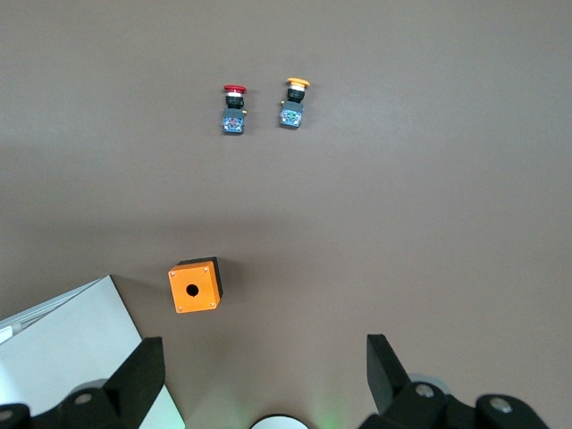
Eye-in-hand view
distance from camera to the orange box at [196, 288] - 61 cm
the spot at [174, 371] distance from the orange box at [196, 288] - 22 cm
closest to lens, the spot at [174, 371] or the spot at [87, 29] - the spot at [87, 29]
